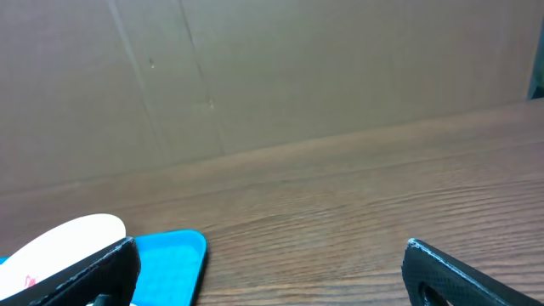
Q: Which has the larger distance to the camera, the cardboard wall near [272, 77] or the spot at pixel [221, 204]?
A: My answer is the cardboard wall near [272, 77].
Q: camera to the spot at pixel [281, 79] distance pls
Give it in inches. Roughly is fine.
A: Approximately 22 inches.
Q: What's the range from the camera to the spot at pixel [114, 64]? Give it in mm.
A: It's 572 millimeters away.
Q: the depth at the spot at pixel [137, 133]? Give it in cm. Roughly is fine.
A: Its depth is about 64 centimeters.
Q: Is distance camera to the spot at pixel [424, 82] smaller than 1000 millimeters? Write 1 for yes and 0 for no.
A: 1
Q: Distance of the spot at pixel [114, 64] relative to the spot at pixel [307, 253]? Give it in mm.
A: Looks like 538 millimeters.
